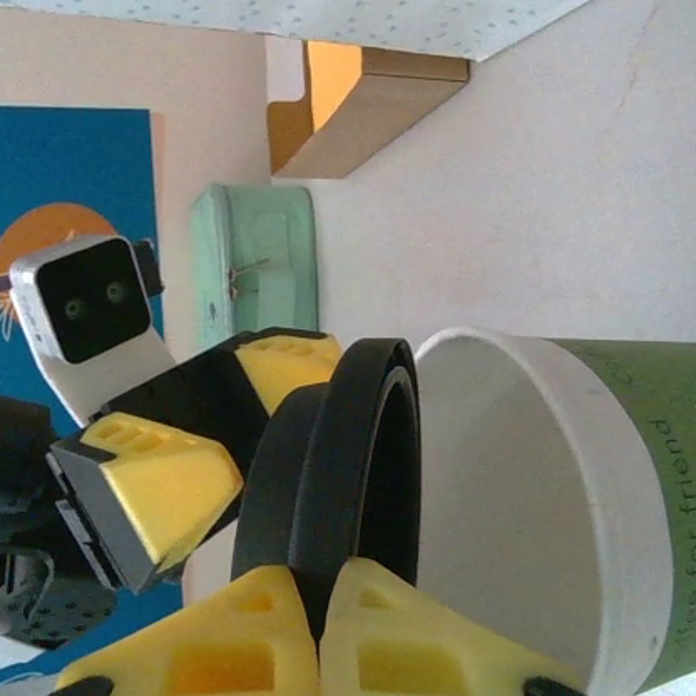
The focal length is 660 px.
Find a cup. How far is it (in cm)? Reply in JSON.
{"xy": [636, 501], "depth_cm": 11.1}
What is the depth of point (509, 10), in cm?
26.1
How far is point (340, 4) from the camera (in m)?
0.255
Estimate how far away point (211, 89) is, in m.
0.785
